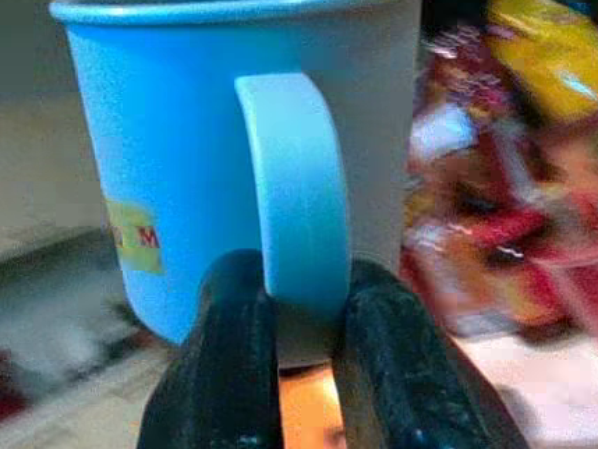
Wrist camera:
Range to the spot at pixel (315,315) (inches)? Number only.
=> 3.3
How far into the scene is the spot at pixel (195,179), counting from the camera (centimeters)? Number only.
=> 10.9
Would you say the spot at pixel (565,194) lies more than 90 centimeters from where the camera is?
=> No
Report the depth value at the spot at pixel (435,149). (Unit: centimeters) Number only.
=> 54.1
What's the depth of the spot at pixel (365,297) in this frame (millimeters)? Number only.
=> 79
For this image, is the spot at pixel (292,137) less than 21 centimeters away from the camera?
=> Yes
